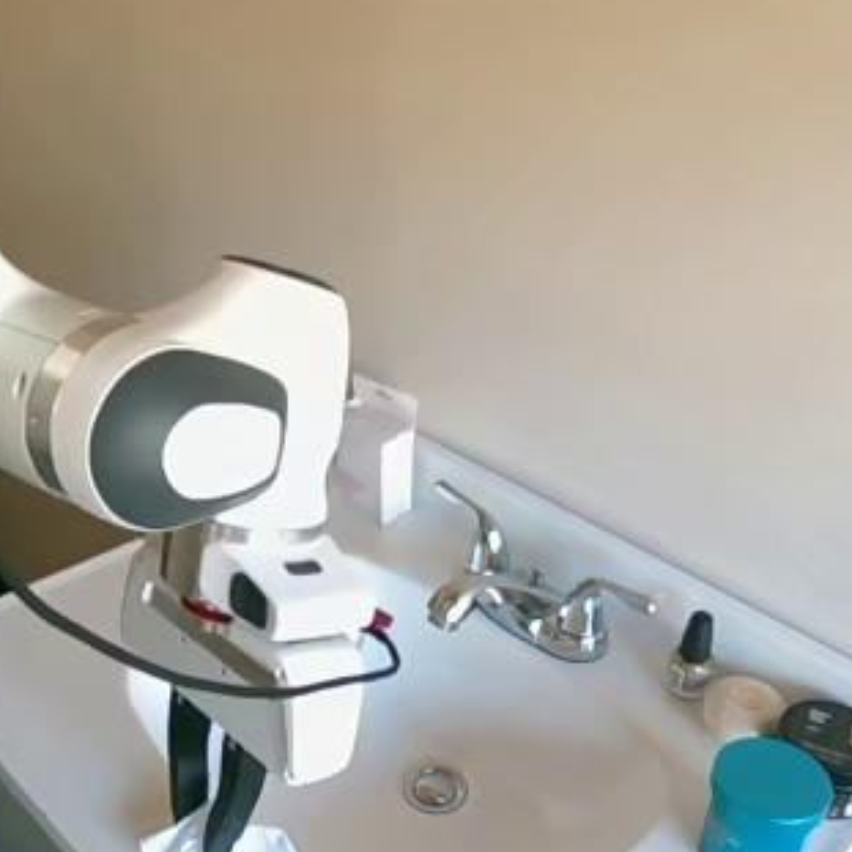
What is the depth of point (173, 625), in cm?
63.8
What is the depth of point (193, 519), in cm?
49.6
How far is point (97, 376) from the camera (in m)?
0.463
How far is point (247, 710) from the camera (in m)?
0.580
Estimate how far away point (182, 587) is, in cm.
57.7
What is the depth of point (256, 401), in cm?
49.4
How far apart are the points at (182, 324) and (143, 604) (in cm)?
22.9
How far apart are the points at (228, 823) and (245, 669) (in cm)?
10.6
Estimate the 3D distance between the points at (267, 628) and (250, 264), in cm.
18.0
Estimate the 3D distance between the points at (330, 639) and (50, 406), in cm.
18.3
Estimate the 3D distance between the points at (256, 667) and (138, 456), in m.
0.157
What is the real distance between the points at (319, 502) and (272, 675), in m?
0.096
